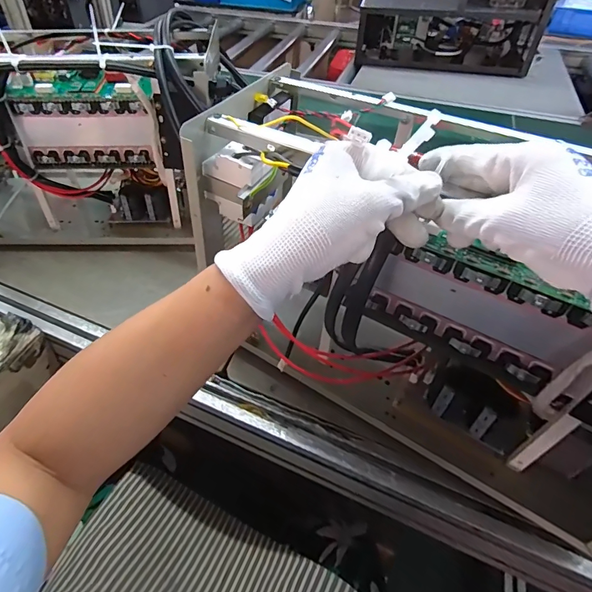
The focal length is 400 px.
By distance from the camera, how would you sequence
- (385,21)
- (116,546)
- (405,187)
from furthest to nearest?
(385,21) → (116,546) → (405,187)

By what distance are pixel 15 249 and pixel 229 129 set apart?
1.646 feet

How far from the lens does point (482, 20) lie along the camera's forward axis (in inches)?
47.12

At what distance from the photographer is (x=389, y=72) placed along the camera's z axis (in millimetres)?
1290

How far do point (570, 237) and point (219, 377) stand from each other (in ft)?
1.373

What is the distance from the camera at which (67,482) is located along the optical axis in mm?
252

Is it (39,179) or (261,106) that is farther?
(39,179)

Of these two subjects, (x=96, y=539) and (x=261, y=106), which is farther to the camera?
(x=96, y=539)

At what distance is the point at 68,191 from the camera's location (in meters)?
0.603

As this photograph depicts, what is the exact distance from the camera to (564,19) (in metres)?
1.494

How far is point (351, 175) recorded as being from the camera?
240 mm

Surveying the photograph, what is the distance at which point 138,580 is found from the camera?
0.571 m

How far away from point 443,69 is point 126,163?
4.054 feet

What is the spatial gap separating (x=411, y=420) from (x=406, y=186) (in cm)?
33.3

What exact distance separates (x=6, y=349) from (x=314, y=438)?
1.340 feet

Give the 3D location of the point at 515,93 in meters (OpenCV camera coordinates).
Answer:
(0.641, -0.608, 1.195)

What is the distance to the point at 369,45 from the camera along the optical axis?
4.216 feet

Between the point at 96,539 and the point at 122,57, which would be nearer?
the point at 122,57

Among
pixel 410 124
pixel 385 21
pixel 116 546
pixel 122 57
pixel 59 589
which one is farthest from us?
pixel 385 21

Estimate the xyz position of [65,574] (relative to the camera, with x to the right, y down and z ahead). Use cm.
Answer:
(-29.3, 34.0, 54.1)

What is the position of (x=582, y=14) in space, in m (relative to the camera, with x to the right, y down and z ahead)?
(1.028, -1.031, 1.445)

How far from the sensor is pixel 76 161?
0.557 meters

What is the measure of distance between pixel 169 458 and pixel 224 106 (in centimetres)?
59.2
